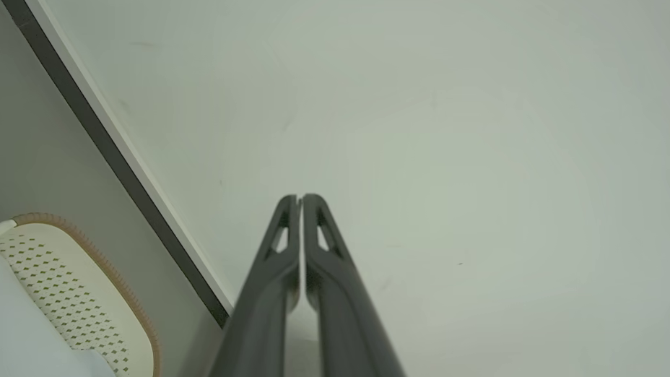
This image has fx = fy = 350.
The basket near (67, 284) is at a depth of 432 millimeters.
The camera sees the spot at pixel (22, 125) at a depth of 494 millimeters.
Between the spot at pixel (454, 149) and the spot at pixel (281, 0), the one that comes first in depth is the spot at pixel (281, 0).
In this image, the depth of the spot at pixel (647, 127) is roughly 618 millimeters.
